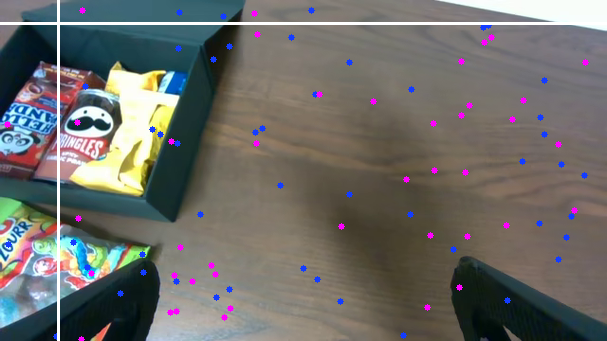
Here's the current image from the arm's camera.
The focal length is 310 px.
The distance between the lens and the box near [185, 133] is 0.331 m.
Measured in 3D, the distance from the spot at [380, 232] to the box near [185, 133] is 0.241 m.
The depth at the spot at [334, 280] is 0.320 m.
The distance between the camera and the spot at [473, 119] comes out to 0.424 m.
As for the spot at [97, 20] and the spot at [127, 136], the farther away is the spot at [97, 20].
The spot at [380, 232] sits 0.346 m from the camera.
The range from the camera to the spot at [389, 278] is 0.325 m.
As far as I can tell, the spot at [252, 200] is 0.349 m from the camera.
